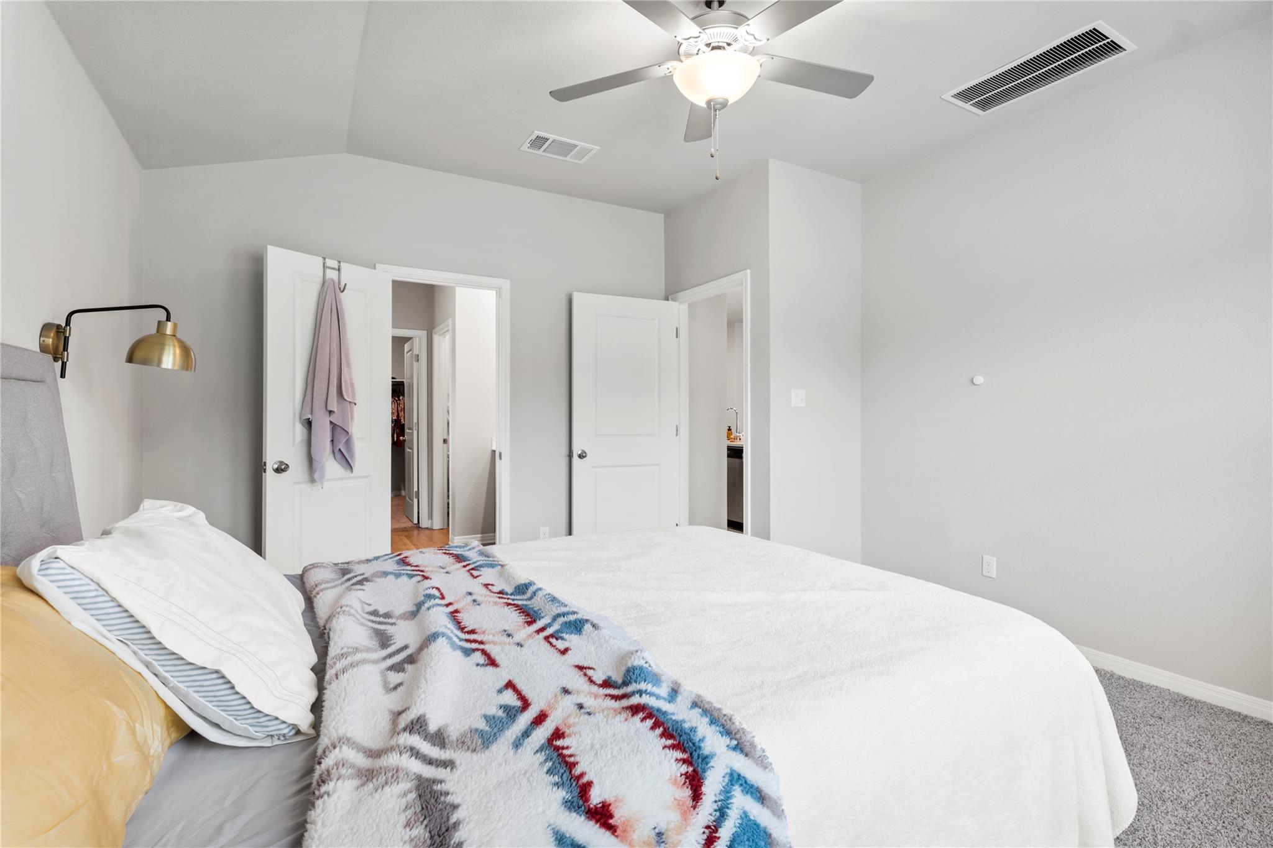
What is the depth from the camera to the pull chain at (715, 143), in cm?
213.0
